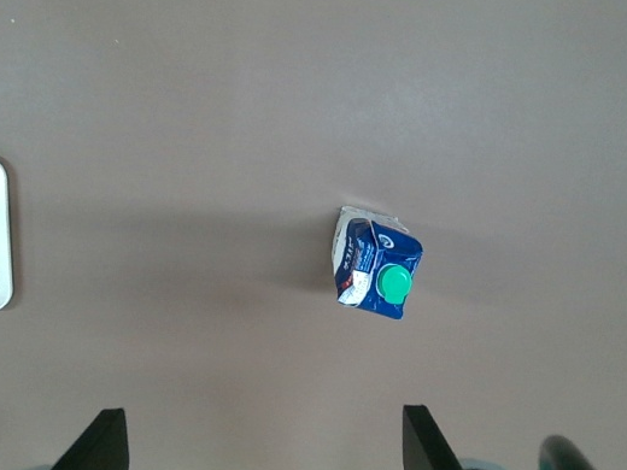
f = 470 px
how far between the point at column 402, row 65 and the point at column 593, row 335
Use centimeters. 44.9 centimeters
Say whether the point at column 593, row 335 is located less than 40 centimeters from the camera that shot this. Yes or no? no
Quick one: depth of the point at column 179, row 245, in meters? 0.628 meters
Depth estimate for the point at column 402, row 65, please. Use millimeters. 589 millimeters
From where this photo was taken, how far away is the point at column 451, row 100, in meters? 0.596 meters
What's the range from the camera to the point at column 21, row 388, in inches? 26.2 inches
